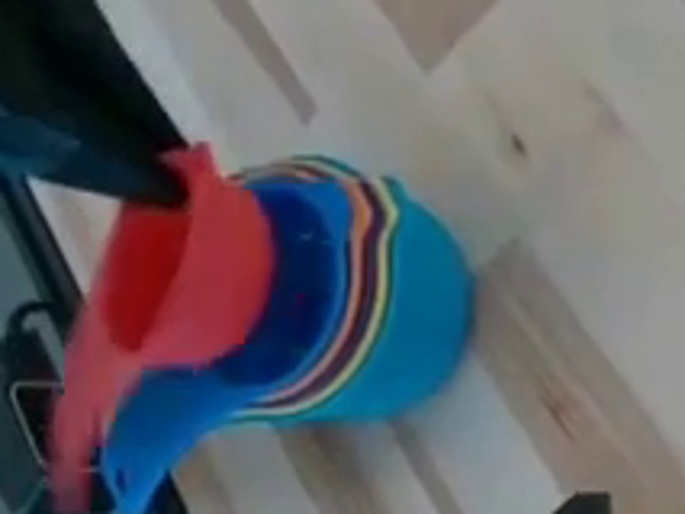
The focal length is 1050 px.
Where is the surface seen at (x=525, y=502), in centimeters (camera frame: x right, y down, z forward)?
(6.0, 8.1, 33.8)

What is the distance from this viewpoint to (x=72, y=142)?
12.20 inches

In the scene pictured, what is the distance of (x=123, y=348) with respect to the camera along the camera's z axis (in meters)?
0.31

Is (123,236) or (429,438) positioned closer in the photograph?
(123,236)

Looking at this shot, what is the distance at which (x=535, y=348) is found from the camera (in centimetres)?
34.6

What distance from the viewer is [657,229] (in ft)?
1.06

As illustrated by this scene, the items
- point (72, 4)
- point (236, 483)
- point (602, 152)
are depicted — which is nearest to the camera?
point (72, 4)

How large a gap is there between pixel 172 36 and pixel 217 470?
0.622ft

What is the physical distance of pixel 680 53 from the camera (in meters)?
0.33

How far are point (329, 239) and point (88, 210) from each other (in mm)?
211

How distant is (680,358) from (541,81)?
11.1cm

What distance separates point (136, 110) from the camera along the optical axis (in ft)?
1.07

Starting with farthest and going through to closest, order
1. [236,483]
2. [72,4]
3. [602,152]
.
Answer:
[236,483]
[602,152]
[72,4]

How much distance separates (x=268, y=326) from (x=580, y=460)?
0.348ft

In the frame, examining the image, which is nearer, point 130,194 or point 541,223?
point 130,194

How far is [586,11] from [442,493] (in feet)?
0.57

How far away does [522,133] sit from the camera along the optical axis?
366 millimetres

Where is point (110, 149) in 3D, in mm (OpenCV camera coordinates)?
(-60, -28, 316)

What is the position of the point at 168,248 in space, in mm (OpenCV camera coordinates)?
(-48, -1, 331)

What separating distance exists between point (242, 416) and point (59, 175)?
0.09m

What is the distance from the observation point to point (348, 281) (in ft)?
1.05

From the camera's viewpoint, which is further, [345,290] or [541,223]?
[541,223]

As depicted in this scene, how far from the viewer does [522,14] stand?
375 millimetres
